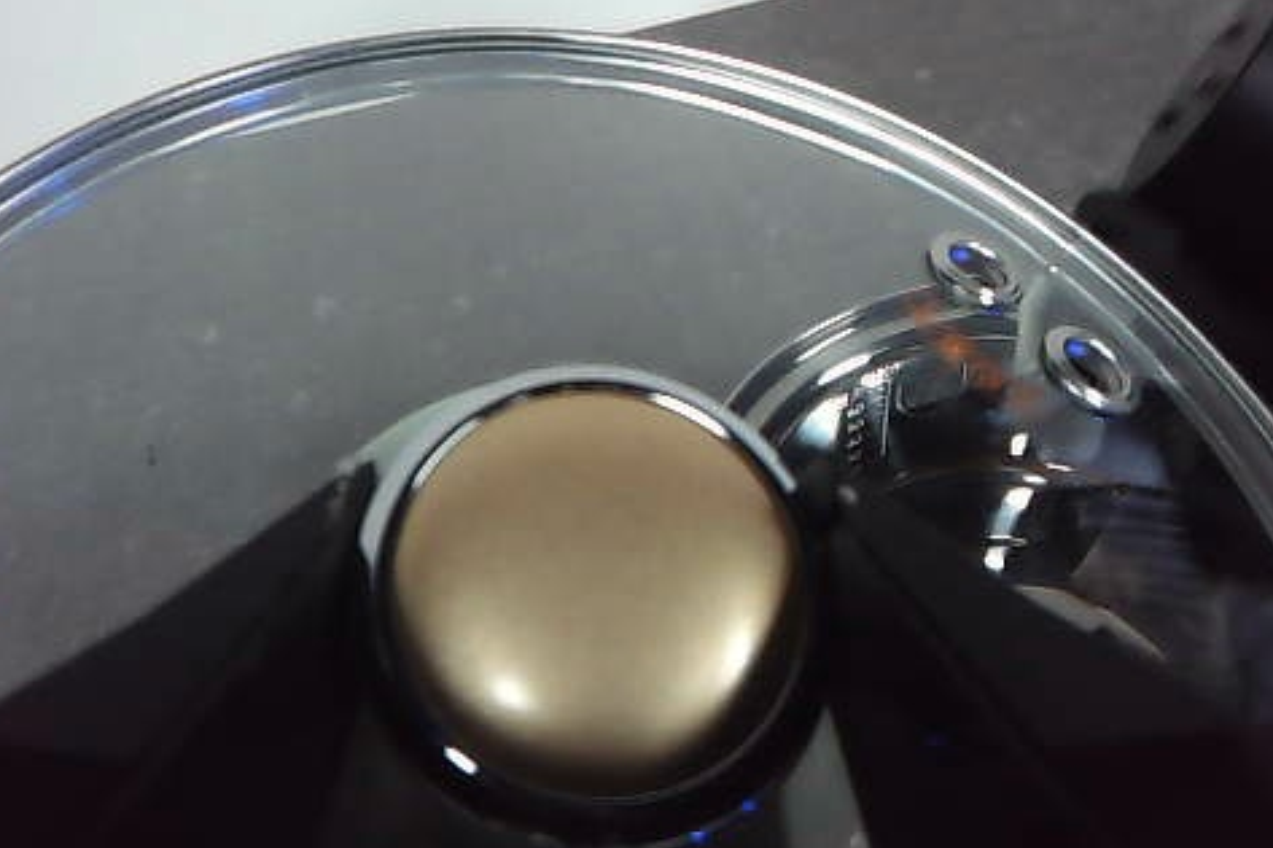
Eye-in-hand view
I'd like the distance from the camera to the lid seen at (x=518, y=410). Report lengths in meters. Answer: 0.115 m from the camera.
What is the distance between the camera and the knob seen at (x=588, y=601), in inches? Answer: Close to 4.1 in.
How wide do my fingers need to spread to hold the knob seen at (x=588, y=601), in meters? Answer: 0.040 m or so.
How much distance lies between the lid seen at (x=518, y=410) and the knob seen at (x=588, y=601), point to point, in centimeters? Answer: ~2.0 cm
